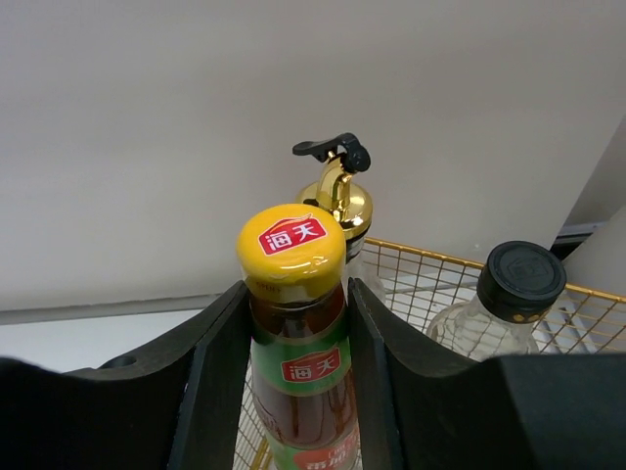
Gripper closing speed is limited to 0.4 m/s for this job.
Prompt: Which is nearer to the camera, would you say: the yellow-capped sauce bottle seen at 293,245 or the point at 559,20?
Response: The yellow-capped sauce bottle seen at 293,245.

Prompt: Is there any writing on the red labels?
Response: Yes, the red labels have white characters on them.

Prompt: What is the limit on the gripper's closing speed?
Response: The gripper's closing speed is limited to 0.4 m/s.

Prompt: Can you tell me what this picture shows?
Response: A black two-fingered gripper is around a yellow-capped bottle of dark liquid at a gold wire basket, with other bottles nearby and a pale wall behind.

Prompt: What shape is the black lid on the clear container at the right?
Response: Round, like a short cylinder

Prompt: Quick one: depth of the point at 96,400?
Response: 4.5cm.

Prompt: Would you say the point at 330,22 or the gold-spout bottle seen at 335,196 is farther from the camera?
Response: The point at 330,22.

